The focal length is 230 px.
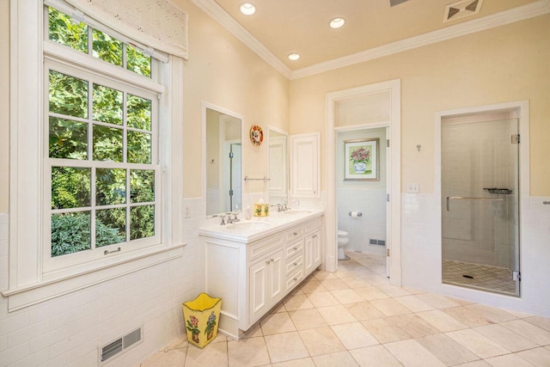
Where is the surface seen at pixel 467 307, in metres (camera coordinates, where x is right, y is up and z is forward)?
(1.97, -1.27, 2.38)

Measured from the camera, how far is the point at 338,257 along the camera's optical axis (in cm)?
367

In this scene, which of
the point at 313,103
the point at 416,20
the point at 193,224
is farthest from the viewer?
the point at 313,103

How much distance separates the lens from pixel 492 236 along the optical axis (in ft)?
8.68

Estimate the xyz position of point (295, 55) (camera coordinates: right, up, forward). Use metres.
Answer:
(0.27, 1.69, 3.06)

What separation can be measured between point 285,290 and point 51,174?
2.05 meters

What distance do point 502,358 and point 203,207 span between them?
2563mm

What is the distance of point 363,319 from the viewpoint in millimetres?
2178

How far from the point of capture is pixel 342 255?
3828mm

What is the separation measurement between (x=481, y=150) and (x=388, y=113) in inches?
43.2

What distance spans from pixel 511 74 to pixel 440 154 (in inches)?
37.7

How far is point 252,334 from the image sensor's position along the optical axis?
76.4 inches

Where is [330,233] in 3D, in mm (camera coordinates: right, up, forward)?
(786, -706, 3285)

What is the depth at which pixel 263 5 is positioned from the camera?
2178 millimetres

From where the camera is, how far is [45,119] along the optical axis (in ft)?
4.15

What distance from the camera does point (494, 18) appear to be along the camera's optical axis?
2344mm

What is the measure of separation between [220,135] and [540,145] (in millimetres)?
3093

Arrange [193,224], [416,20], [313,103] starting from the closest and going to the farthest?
[193,224] → [416,20] → [313,103]

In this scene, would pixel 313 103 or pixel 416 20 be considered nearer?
pixel 416 20

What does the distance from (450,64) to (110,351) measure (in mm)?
3997

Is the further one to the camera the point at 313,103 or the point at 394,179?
the point at 313,103

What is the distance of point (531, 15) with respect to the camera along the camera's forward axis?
2236mm

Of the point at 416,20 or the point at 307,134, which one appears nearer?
the point at 416,20
